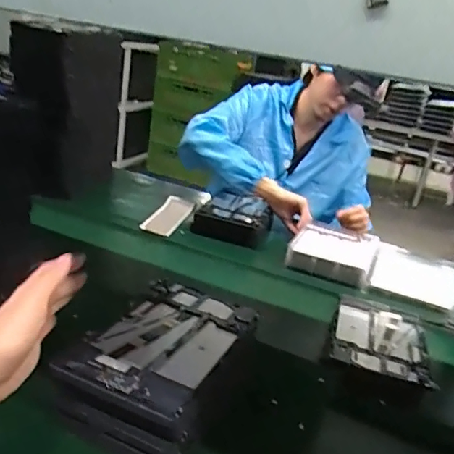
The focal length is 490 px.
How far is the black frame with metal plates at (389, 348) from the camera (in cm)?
81.1
